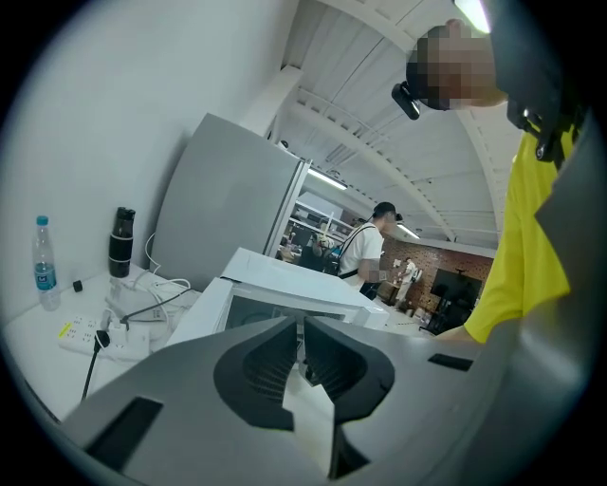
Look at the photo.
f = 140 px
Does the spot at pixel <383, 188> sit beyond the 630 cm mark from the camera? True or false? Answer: False.
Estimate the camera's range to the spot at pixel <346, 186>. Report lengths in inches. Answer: 115.0 in.
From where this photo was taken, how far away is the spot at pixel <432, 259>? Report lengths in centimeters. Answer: 365.0 cm.
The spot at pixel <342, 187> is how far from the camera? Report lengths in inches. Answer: 114.9 in.
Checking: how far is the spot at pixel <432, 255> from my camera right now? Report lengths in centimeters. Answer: 364.8 cm.
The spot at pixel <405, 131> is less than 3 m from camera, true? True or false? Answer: True.
